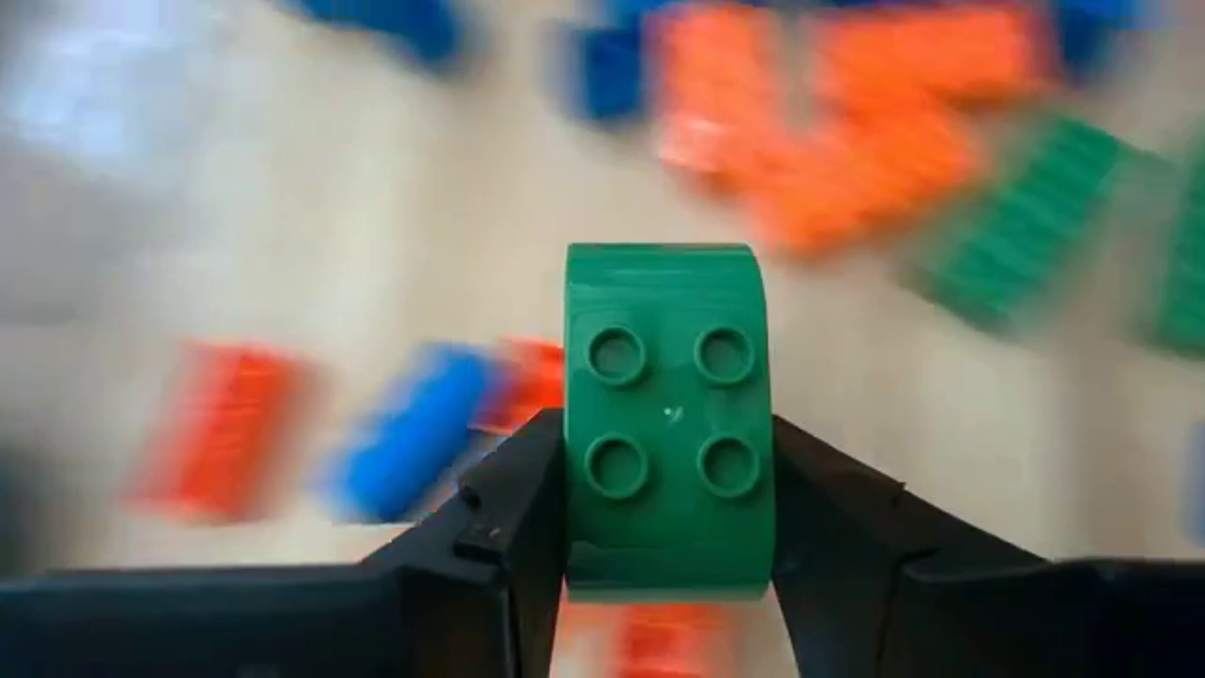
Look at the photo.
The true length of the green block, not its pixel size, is 2.2in.
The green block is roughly 1.2in across.
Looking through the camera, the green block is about 3.6in away.
